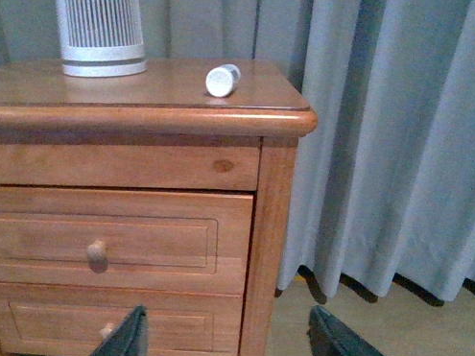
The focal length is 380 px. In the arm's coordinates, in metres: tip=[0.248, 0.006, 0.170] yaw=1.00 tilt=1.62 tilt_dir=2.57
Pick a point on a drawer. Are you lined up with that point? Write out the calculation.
Drawer: pixel (100, 240)
Going straight down, the gripper lands: below the picture
Offset right in the picture ~ -0.136 m
Offset up in the picture ~ 0.352 m
Picture right, in the arm's axes = (cos(yaw), sin(yaw)) = (cos(1.00), sin(1.00)) = (0.540, 0.841)
Picture up, in the arm's axes = (-sin(yaw), cos(yaw)) = (-0.841, 0.540)
Move = offset right * picture right + offset up * picture up = -0.136 * (0.540, 0.841) + 0.352 * (-0.841, 0.540) = (-0.369, 0.076) m
New position = tip + move = (0.248, 0.006) + (-0.369, 0.076) = (-0.121, 0.082) m
Distance to move = sqrt((-0.369)**2 + 0.076**2) = 0.377 m
Lined up (within 0.02 m)? 0.377 >= 0.02, so no
